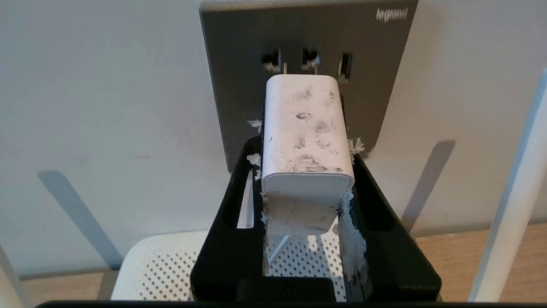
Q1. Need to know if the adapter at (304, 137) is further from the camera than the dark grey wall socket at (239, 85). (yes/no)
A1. no

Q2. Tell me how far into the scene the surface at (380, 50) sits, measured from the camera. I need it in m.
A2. 0.114 m.

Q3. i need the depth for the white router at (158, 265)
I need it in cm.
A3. Looks like 18.7 cm.

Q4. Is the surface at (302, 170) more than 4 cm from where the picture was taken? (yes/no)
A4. yes

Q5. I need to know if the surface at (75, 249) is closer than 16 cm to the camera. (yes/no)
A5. no

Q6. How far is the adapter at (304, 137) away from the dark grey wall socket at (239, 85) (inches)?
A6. About 1.8 in, straight-line.

